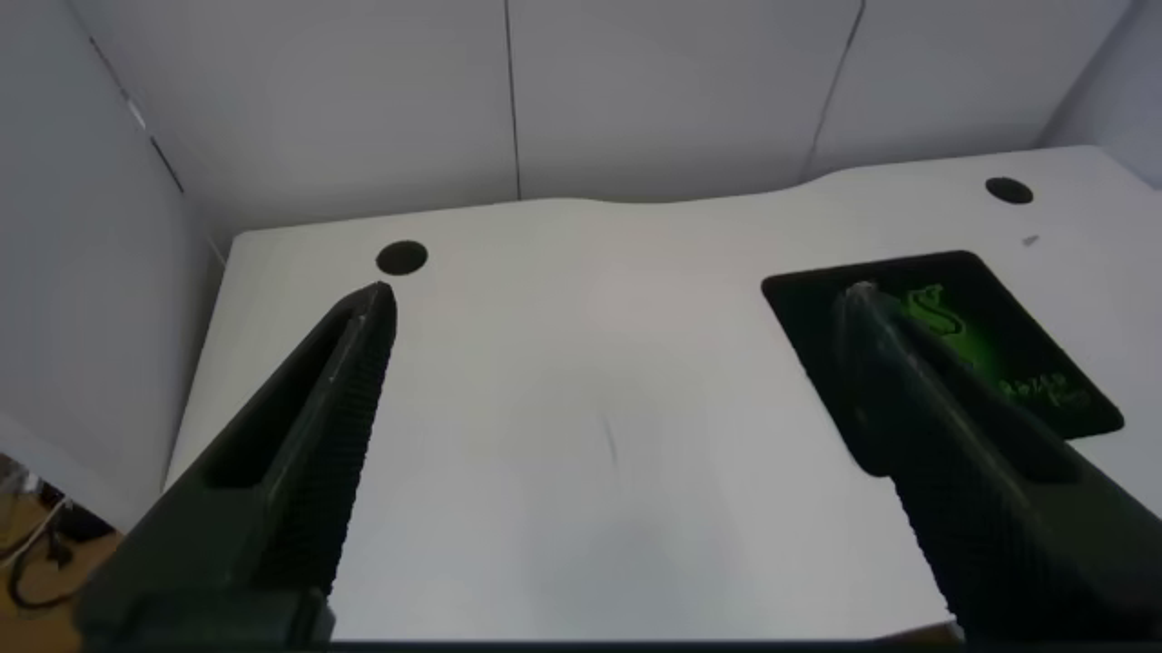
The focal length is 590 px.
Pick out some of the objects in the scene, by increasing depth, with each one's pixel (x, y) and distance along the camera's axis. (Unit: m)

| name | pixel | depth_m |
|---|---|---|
| black mouse pad | [959, 300] | 0.648 |
| black cable | [59, 552] | 1.185 |

